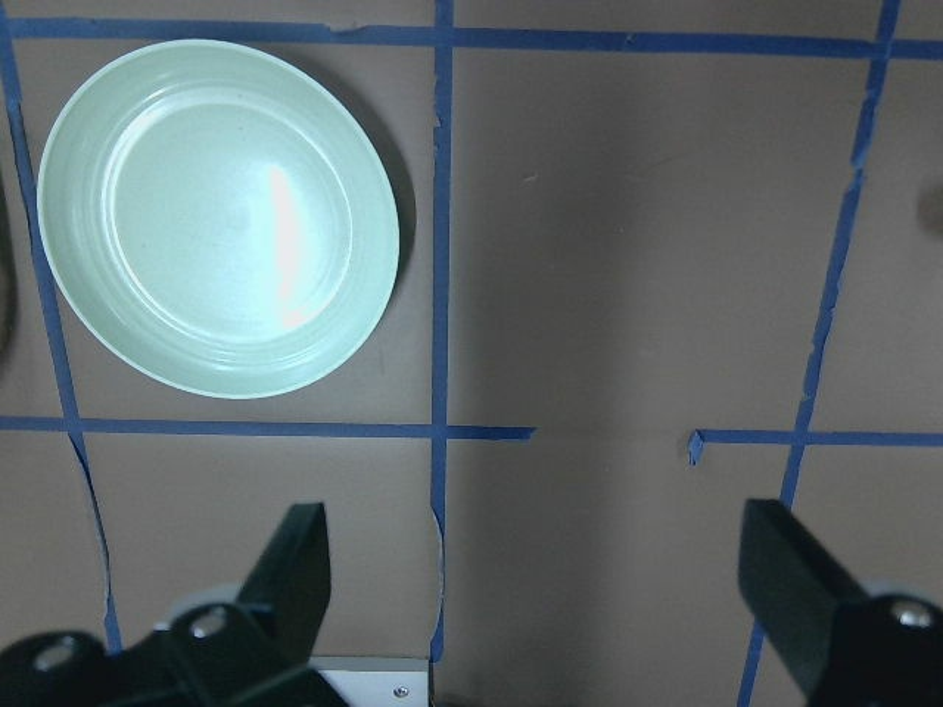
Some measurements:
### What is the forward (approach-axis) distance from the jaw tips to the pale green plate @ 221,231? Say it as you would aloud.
Twenty-six centimetres

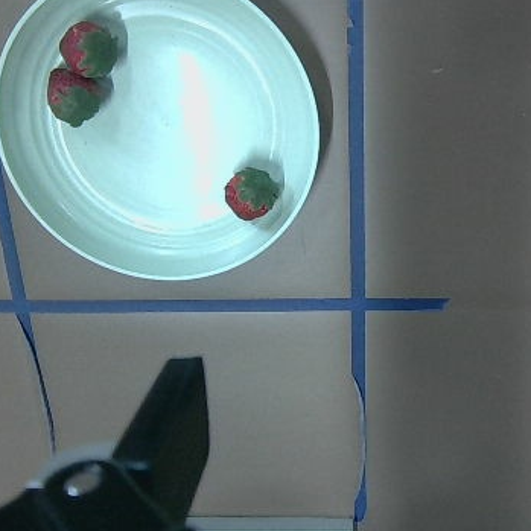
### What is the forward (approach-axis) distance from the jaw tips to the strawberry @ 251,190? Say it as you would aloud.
Twenty-eight centimetres

